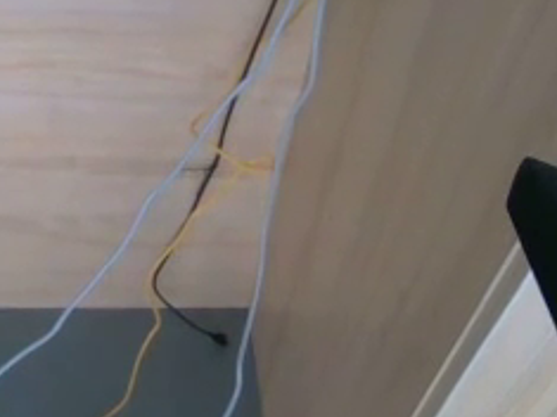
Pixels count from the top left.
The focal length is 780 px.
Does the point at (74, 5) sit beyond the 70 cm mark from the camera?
Yes
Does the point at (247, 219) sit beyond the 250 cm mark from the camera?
No
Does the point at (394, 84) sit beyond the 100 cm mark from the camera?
No
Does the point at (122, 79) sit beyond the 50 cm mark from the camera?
Yes
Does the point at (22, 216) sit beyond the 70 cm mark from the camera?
Yes
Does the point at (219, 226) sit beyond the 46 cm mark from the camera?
Yes
